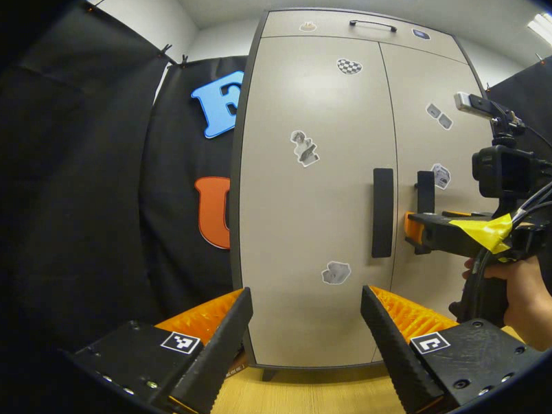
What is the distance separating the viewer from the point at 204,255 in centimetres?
73.8

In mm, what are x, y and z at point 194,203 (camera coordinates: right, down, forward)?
(-292, -11, 749)

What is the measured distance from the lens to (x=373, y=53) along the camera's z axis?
0.963 feet

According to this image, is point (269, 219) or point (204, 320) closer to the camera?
point (204, 320)

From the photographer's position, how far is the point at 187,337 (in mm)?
77

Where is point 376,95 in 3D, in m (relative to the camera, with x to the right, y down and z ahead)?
(0.162, -0.215, 0.296)

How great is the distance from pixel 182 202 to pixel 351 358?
72.8cm

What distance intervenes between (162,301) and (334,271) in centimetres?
74.9

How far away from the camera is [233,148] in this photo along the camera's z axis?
0.322 metres

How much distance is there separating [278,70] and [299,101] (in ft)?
0.281

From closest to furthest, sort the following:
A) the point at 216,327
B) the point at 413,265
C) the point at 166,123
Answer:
the point at 216,327 < the point at 413,265 < the point at 166,123

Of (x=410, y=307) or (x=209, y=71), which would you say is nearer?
(x=410, y=307)

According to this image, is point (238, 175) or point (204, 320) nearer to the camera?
point (204, 320)

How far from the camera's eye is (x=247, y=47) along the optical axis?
77.2 cm

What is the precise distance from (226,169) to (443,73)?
0.727 m

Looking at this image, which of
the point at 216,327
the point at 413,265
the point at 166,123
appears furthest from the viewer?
the point at 166,123

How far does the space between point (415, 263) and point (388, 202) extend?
13.7cm

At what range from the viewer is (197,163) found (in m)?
0.760

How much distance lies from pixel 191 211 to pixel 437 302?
768mm

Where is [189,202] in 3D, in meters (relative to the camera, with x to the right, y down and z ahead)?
(-0.314, -0.013, 0.747)

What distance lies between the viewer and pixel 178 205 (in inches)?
29.21

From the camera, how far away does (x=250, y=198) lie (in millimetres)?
326

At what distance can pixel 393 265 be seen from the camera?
302 millimetres
